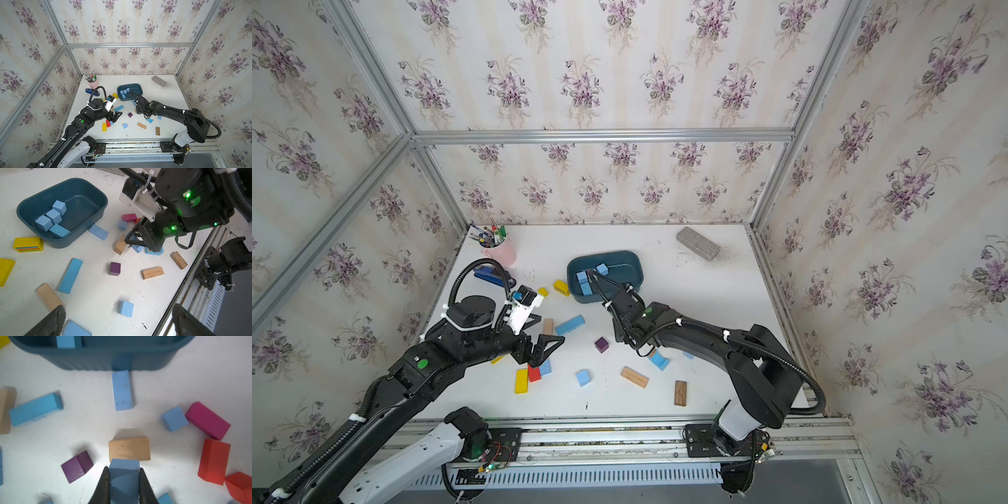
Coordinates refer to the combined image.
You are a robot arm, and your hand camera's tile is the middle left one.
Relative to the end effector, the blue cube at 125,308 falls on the right.
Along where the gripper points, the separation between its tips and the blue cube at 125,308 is 11.7 centimeters.
